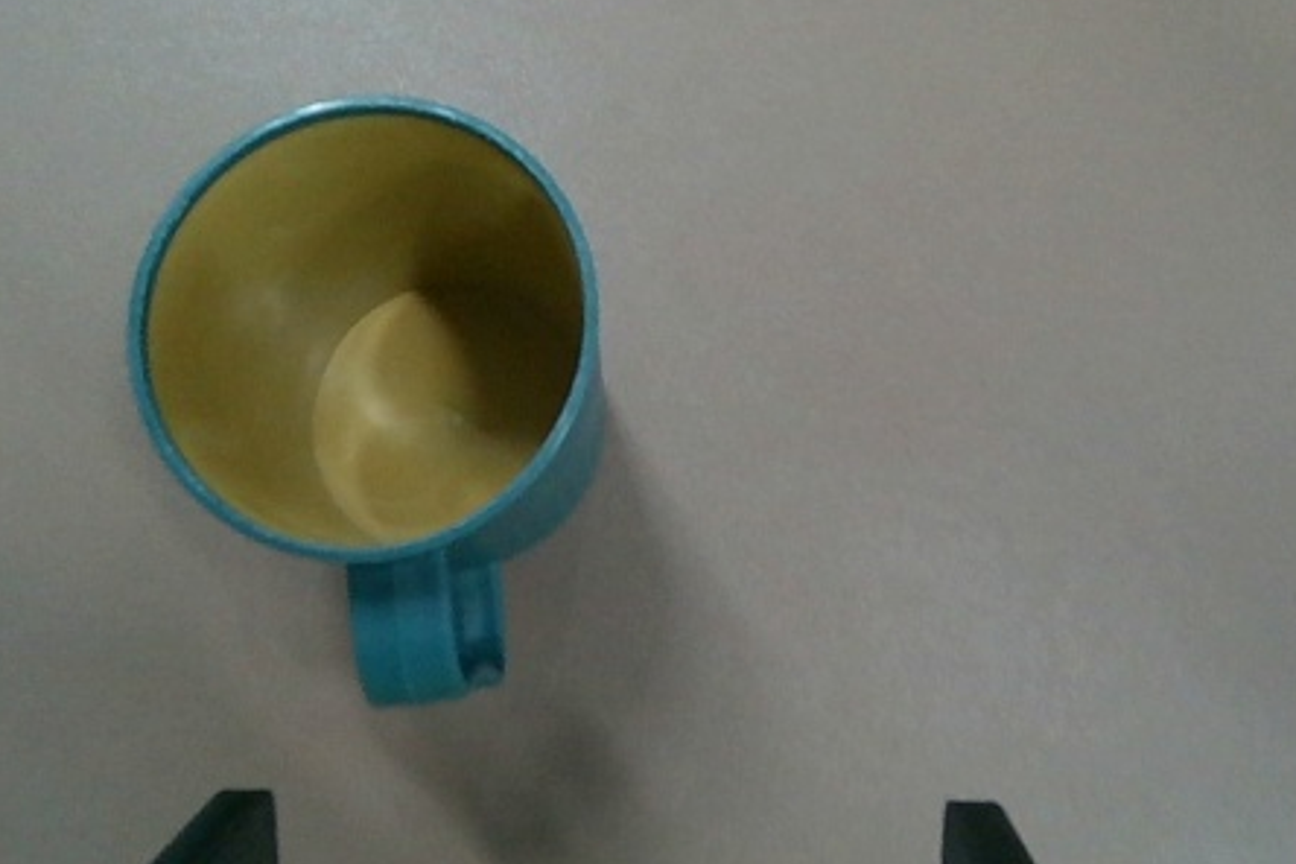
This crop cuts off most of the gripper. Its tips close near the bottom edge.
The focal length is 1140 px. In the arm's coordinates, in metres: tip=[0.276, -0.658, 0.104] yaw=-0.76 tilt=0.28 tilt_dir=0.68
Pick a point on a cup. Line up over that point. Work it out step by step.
Cup: pixel (366, 378)
Where the gripper would land: (627, 777)
Gap right in the picture ~ -0.065 m
Gap up in the picture ~ 0.099 m
Picture right, in the arm's axes = (cos(yaw), sin(yaw)) = (cos(-0.76), sin(-0.76)) = (0.725, -0.689)
Picture up, in the arm's axes = (-sin(yaw), cos(yaw)) = (0.689, 0.725)
Move = gap right * picture right + gap up * picture up = -0.065 * (0.725, -0.689) + 0.099 * (0.689, 0.725) = (0.021, 0.117) m
New position = tip + move = (0.276, -0.658) + (0.021, 0.117) = (0.297, -0.541) m
Length of the move = sqrt(0.021**2 + 0.117**2) = 0.119 m
Lined up to begin with (within 0.02 m)? 0.119 >= 0.02, so no
